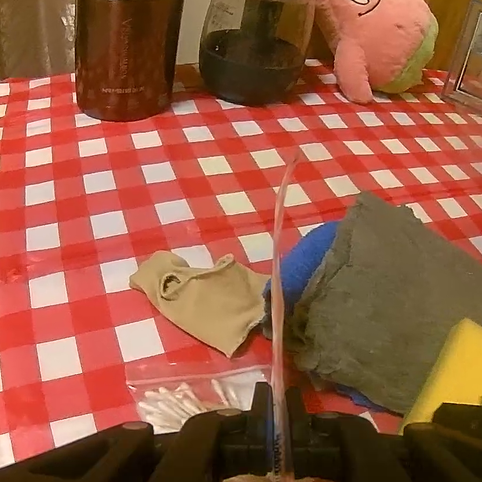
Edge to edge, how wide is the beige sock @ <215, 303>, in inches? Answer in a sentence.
The true width of the beige sock @ <215, 303> is 2.0 in.
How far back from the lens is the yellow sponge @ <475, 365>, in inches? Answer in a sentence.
The camera is separated from the yellow sponge @ <475, 365> by 9.2 in.
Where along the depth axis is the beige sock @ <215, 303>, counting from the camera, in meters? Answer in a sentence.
The z-distance from the camera to the beige sock @ <215, 303> is 0.264 m.
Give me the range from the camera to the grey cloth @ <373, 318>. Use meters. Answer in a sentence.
From the lens, the grey cloth @ <373, 318> is about 0.255 m away.
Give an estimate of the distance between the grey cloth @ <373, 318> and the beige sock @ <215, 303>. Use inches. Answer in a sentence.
The segment joining the grey cloth @ <373, 318> and the beige sock @ <215, 303> has a length of 3.8 in.
